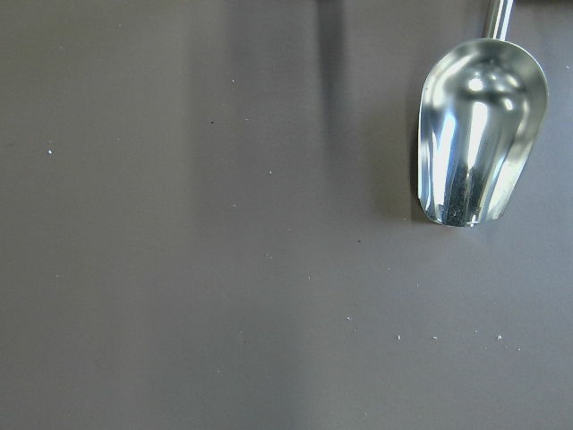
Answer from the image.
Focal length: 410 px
The spot at pixel (180, 183): more than 0.6 m from the lens or not? (Y/N)
Answer: N
Of the two, the spot at pixel (442, 114) and the spot at pixel (336, 13), which is closest to the camera? Reply in plain English.
Answer: Of the spot at pixel (442, 114) and the spot at pixel (336, 13), the camera is closer to the spot at pixel (442, 114).
Is distance camera to the spot at pixel (414, 138) smaller than 0.79 m? (Y/N)
Answer: Y
I'm checking: the spot at pixel (155, 95) further than 0.2 m from the camera? (Y/N)
Answer: Y
What is the depth value of the spot at pixel (50, 339), in metres? Reply in plain English.
Answer: The spot at pixel (50, 339) has a depth from the camera of 0.346 m.
What's the straight distance from the spot at pixel (110, 246) over to the spot at pixel (180, 183), in metres? Reply in plain English.
Answer: Measured point to point, the spot at pixel (110, 246) and the spot at pixel (180, 183) are 0.081 m apart.
Measure the straight-line distance from the spot at pixel (155, 95) to the spot at pixel (414, 138). I need it in metres. Reply in plain English.
Answer: A string stretched from the spot at pixel (155, 95) to the spot at pixel (414, 138) would measure 0.236 m.
what is distance of the spot at pixel (110, 246) to the camera
I need it in metres. Reply in plain English.
Answer: From where the picture was taken, the spot at pixel (110, 246) is about 0.357 m away.
